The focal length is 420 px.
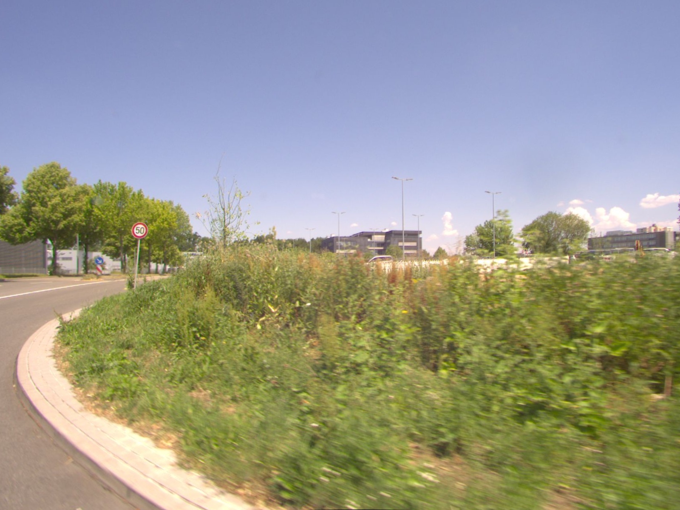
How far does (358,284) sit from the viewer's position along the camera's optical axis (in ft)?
22.5

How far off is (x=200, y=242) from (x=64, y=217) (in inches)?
1363

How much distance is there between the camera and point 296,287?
281 inches

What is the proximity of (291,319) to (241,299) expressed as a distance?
117 centimetres

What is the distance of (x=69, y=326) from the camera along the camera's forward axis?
8185mm

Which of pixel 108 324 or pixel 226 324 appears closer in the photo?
pixel 226 324

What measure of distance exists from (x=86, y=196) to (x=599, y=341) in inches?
1867

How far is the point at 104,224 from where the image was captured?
128 ft

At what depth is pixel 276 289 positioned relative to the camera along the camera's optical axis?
313 inches

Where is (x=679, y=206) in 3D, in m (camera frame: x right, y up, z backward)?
(32.89, 4.48, -39.28)

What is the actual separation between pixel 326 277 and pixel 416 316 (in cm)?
162

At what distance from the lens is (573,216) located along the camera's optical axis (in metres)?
69.1

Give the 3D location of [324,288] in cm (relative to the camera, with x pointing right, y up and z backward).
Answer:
(-25, -56, -713)

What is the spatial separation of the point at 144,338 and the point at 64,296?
44.0 feet

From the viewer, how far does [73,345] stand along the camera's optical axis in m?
6.72

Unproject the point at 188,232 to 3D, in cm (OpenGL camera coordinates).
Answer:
(-2361, 342, -6638)

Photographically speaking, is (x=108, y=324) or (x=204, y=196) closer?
(x=108, y=324)

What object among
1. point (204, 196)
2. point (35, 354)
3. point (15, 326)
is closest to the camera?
point (35, 354)

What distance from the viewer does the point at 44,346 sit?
7.23m

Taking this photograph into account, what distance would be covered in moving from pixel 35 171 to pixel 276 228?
41044 mm

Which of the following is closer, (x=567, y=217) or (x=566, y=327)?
(x=566, y=327)

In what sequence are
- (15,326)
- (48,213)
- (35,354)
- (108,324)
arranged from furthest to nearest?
(48,213) > (15,326) > (108,324) > (35,354)

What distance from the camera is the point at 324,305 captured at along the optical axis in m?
6.83
